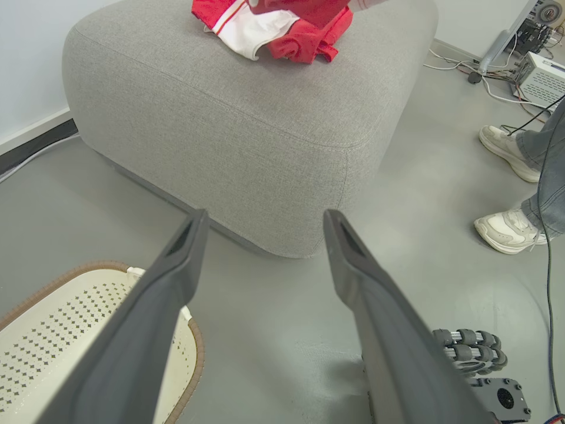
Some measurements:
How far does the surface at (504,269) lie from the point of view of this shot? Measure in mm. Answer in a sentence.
The surface at (504,269) is at a depth of 684 millimeters.

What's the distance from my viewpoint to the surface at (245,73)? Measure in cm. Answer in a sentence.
In this image, the depth of the surface at (245,73) is roughly 36.7 centimeters.

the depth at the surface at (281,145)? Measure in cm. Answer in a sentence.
The surface at (281,145) lies at roughly 34.4 centimeters from the camera.

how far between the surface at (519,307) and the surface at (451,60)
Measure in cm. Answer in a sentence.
The distance from the surface at (519,307) to the surface at (451,60) is 127.6 centimeters.

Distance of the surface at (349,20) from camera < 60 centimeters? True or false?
True

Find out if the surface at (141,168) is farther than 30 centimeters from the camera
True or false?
True

